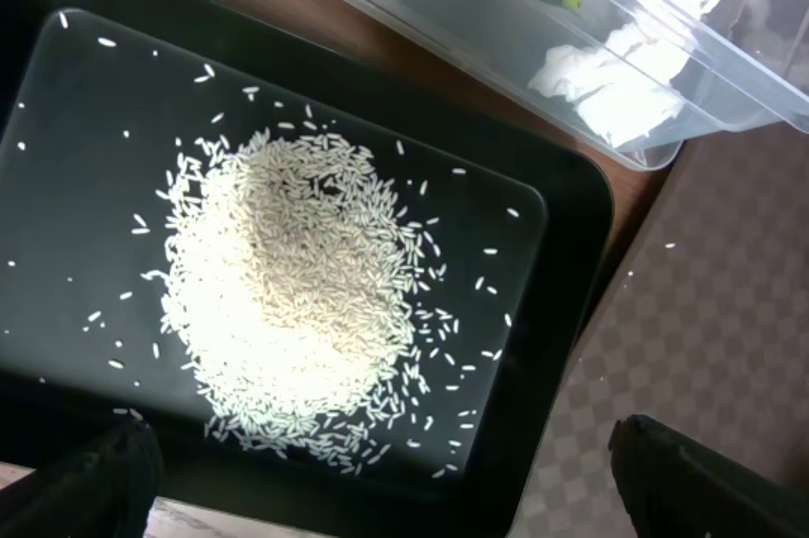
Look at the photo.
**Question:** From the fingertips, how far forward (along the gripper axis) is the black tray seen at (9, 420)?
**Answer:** ~8.3 cm.

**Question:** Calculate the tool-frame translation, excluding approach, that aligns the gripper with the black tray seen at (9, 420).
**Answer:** 15.5 cm left; 7.2 cm down.

